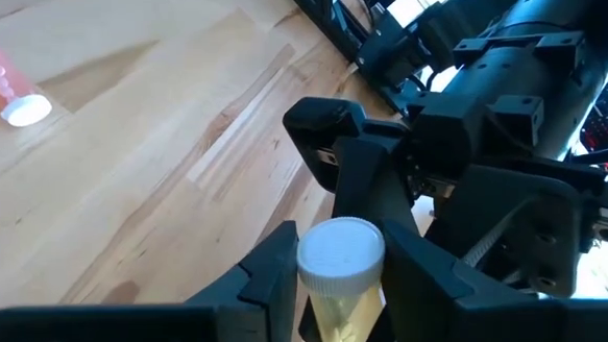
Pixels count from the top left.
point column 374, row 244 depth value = 0.093 m.
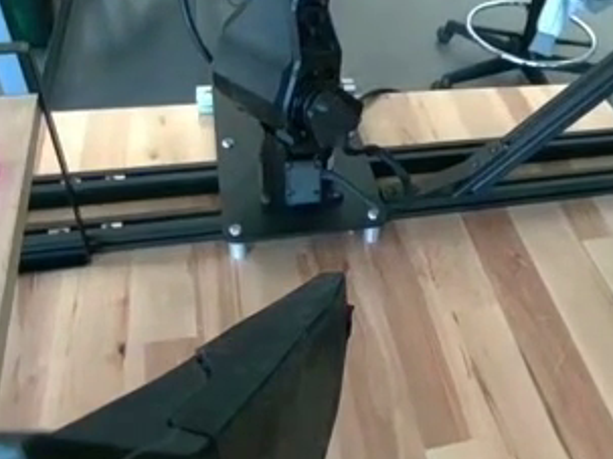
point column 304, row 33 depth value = 0.438 m.
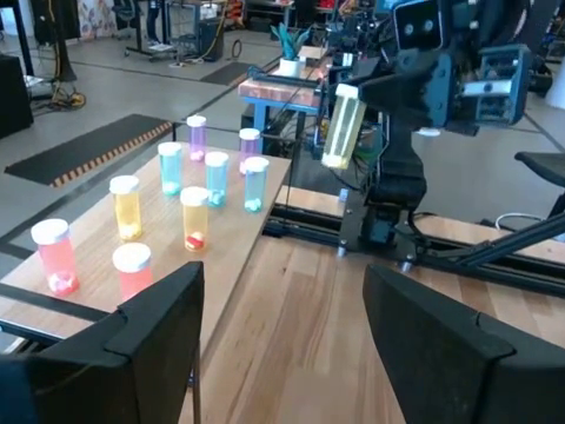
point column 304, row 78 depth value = 1.823 m.
